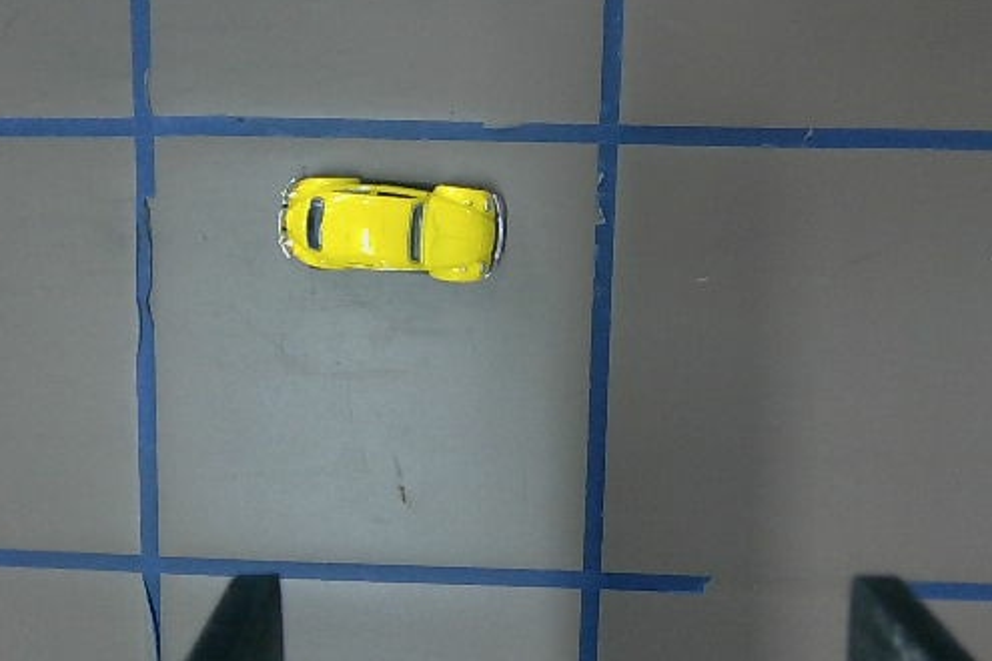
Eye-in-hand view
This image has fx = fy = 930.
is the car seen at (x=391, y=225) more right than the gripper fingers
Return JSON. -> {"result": false}
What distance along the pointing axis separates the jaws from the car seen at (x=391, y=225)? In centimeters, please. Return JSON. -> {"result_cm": 29.3}
